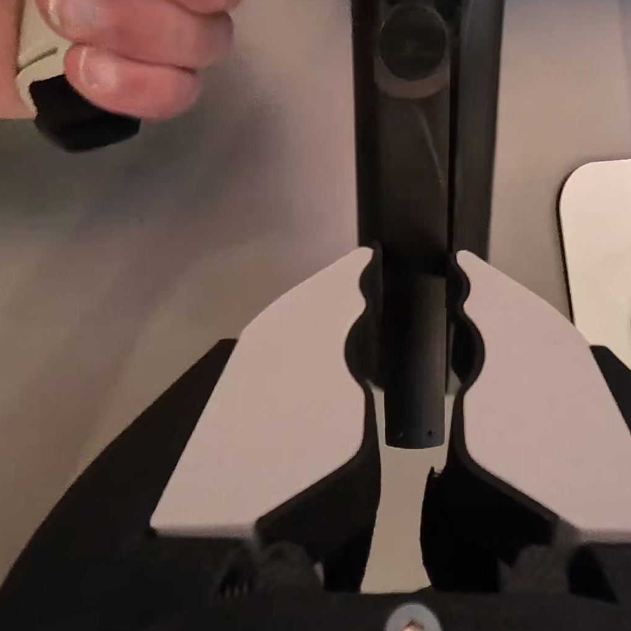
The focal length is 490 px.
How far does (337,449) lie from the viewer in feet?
0.245

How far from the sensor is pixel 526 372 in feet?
0.271

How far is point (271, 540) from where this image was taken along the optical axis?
2.62 inches

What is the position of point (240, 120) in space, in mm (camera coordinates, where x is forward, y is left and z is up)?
(244, 33, 94)

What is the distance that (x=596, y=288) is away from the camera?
0.912 feet

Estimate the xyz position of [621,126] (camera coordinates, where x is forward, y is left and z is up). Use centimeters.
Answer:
(28.1, -19.8, 12.3)

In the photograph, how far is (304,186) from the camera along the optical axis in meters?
0.250

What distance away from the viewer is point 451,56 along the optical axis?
0.124 meters

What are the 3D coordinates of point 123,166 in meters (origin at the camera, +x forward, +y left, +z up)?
(0.237, 0.081, 0.067)

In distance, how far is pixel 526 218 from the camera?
0.272 m

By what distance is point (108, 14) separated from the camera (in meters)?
0.137

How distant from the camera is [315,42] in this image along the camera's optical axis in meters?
0.248
